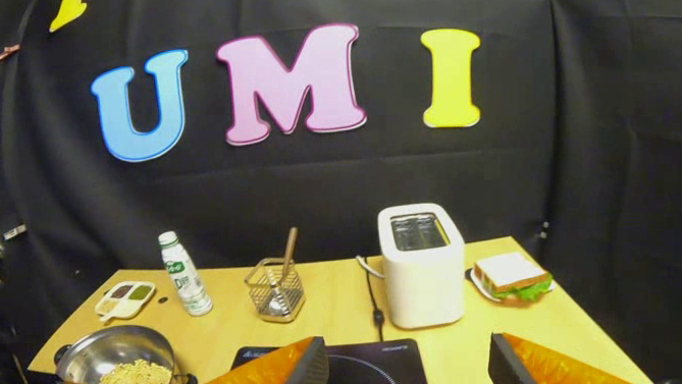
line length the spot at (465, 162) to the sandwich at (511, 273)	53 cm
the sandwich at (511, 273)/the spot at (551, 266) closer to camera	The sandwich at (511, 273)
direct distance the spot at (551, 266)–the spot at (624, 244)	34 cm
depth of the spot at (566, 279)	90 cm
